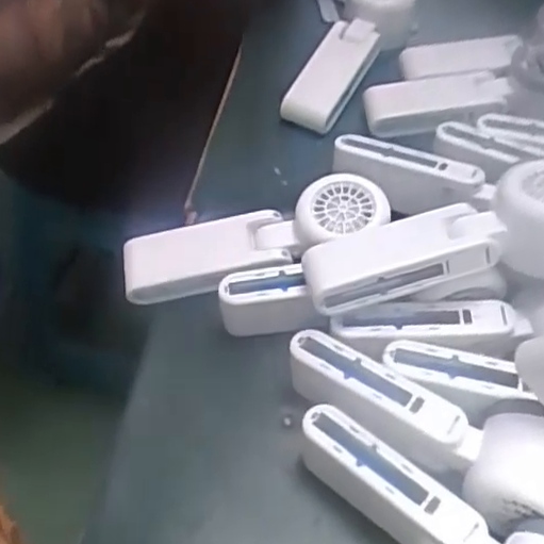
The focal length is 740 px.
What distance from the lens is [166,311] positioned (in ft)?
1.474

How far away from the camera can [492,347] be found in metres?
0.411

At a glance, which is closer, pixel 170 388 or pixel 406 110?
pixel 170 388

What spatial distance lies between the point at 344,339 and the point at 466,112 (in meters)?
0.221

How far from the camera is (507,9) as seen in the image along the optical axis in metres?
1.073

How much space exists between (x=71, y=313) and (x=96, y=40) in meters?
0.487

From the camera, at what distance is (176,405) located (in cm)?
42.0

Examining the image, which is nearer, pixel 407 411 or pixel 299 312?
pixel 407 411

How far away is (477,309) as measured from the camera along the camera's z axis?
1.362ft

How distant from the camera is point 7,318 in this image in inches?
43.43

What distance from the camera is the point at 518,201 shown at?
388 millimetres

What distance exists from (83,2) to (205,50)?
0.110 metres

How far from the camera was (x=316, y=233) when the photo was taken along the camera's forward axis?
0.433 metres

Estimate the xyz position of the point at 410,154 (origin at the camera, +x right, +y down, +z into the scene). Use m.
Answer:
(0.091, -0.077, 0.480)

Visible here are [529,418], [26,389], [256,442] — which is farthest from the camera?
[26,389]

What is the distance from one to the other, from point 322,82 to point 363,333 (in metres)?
0.208

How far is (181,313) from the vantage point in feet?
1.475

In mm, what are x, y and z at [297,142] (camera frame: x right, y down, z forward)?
(19, -97, 548)

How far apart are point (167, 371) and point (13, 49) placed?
19.78 inches

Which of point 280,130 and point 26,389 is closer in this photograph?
point 280,130

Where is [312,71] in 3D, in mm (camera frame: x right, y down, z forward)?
(30, -147, 539)

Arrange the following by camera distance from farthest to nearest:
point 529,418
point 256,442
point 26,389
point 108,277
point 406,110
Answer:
point 26,389
point 108,277
point 406,110
point 256,442
point 529,418

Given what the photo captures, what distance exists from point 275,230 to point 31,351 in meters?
0.779
